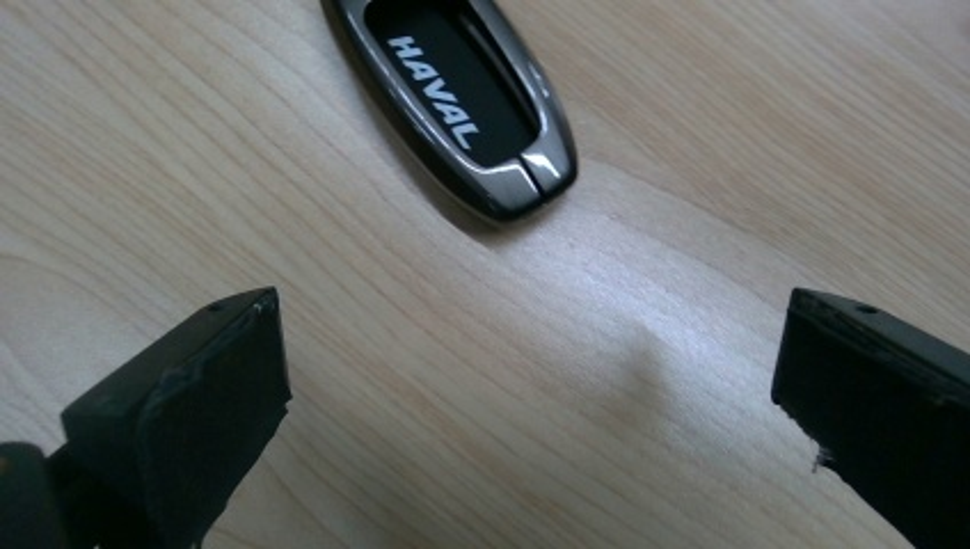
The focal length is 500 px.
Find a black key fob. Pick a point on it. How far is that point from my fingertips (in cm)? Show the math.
Where the fingertips would meet: pixel (523, 303), depth ≈ 11.2 cm
Black key fob: pixel (456, 72), depth ≈ 13.0 cm
Forward = object depth − fingertip depth = 13.0 − 11.2 = 1.8 cm
Right of the fingertips ≈ -1.6 cm
Down from the fingertips ≈ -5.9 cm
Total distance = √(forward² + right² + down²) = √(1.8² + (-1.6)² + (-5.9)²) = 6.4 cm
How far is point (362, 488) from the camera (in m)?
0.122
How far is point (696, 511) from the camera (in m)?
0.122
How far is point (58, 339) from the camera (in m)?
0.128
